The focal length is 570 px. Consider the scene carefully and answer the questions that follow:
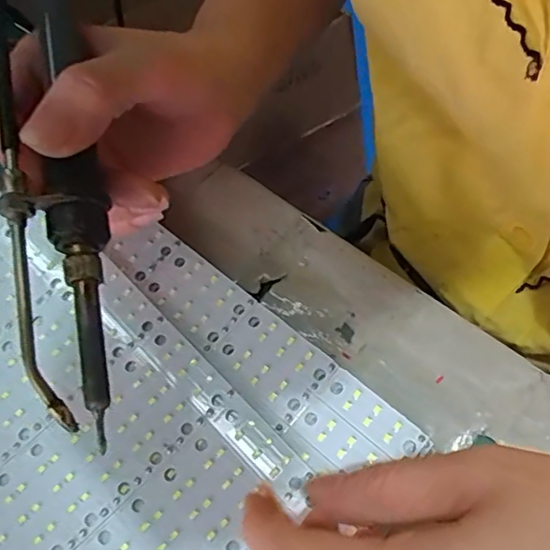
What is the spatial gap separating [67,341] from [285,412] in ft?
0.316

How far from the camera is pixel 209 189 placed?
0.936 ft

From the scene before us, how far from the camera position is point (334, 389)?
227 mm

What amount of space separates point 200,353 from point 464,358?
11.1cm

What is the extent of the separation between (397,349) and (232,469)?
8.3 centimetres

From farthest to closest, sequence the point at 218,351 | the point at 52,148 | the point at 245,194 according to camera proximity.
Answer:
the point at 245,194, the point at 218,351, the point at 52,148

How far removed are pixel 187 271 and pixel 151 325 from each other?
30 millimetres

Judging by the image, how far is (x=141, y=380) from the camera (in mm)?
239

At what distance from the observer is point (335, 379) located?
229 mm

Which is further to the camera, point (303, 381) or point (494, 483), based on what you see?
point (303, 381)

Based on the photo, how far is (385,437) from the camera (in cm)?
21.6

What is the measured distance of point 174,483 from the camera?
0.219 meters

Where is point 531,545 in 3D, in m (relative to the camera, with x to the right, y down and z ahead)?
(0.057, 0.060, 0.117)

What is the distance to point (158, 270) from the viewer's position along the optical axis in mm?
264

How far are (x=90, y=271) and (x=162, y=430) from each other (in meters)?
0.071

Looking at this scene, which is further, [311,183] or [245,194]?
[311,183]

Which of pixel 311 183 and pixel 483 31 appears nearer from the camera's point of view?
pixel 483 31

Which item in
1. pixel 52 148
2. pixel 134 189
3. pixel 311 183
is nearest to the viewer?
pixel 52 148

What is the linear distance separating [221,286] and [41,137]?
0.094m

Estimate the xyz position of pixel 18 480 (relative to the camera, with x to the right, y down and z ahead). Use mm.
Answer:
(-98, 80, 229)

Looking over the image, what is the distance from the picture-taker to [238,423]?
22.6cm

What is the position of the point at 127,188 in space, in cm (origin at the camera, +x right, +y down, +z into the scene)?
(-5.1, -3.0, 21.2)

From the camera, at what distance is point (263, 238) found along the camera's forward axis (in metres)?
0.271
